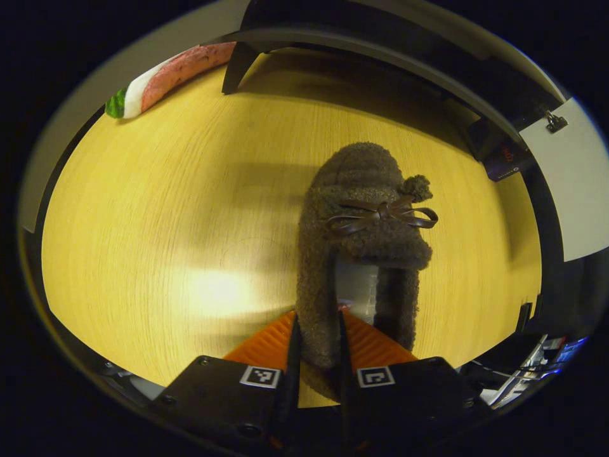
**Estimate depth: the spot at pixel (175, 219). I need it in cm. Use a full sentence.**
From the lens, the spot at pixel (175, 219) is about 15.7cm away.

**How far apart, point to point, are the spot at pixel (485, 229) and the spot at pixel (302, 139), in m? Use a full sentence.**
The segment joining the spot at pixel (485, 229) and the spot at pixel (302, 139) has a length of 0.308m.

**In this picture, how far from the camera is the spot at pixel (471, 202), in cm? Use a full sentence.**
From where the picture was taken, the spot at pixel (471, 202) is about 23.1cm away.

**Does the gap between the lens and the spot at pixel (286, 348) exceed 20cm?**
no

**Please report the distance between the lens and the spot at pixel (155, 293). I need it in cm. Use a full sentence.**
From the lens, the spot at pixel (155, 293) is about 13.6cm away.

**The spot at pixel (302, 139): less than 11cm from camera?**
no

